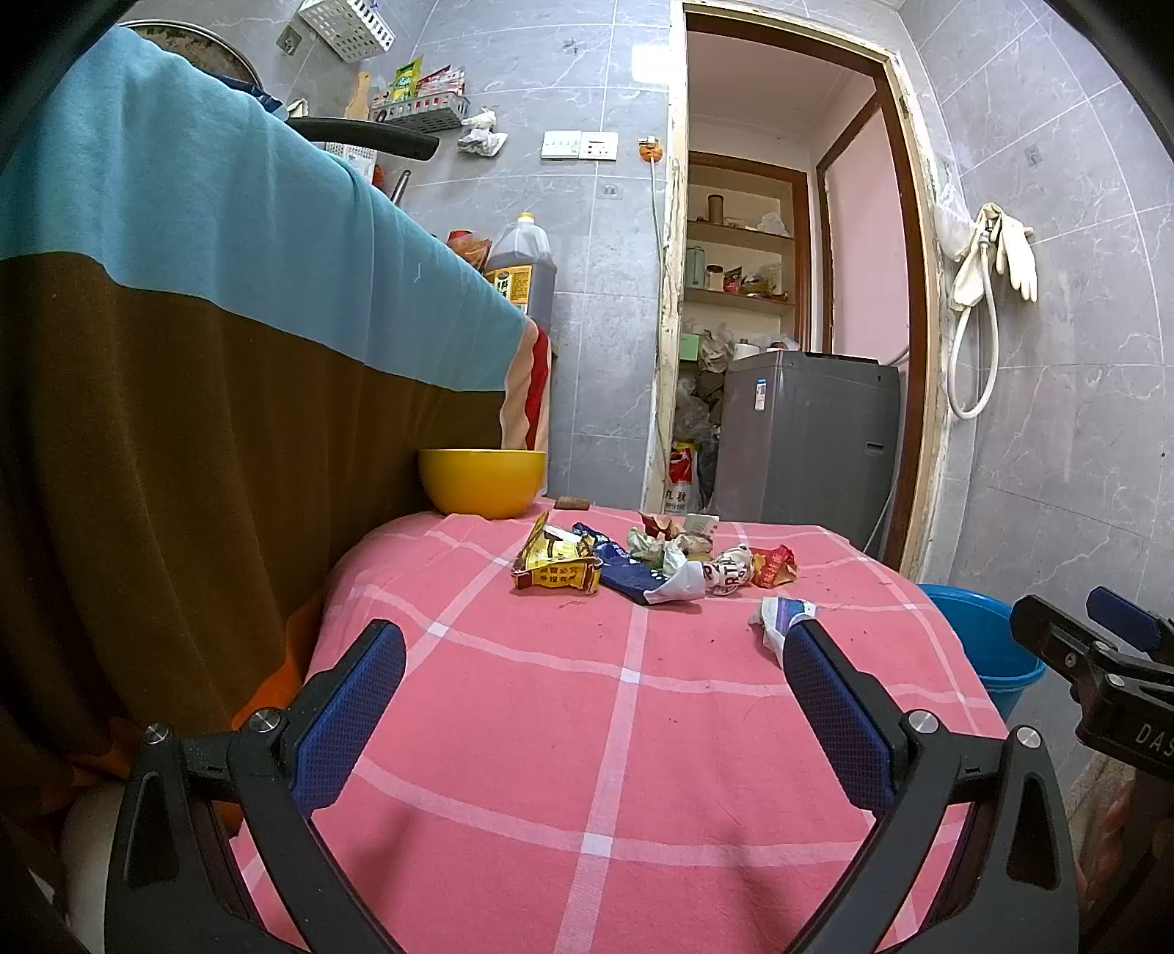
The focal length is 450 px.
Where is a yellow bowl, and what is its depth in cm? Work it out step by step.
Position in the image: (495, 485)
Edges: (423, 482), (541, 485)
Apparent span = sqrt((541 - 423)^2 + (485 - 482)^2) = 118 px
Actual span ≈ 11.8 cm
Depth = focal length * actual span / apparent span = 450 * 11.8 / 118 = 45.0 cm
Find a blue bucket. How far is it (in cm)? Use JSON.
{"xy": [968, 614], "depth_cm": 46.5}
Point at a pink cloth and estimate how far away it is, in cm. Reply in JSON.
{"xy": [609, 773], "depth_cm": 14.8}
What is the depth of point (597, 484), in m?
0.932
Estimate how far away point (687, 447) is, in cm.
188.4
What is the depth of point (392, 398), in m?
0.316
